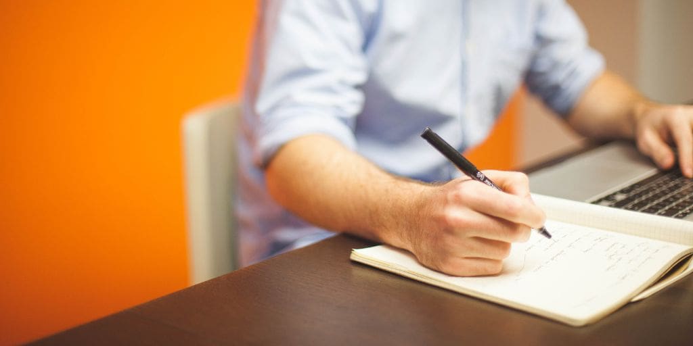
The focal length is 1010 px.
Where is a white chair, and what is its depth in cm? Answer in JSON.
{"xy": [210, 189], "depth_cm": 132.6}
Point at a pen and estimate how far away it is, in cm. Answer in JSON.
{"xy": [464, 165], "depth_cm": 88.5}
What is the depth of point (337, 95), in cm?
122.5
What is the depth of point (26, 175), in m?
1.78
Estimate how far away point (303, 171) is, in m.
1.10
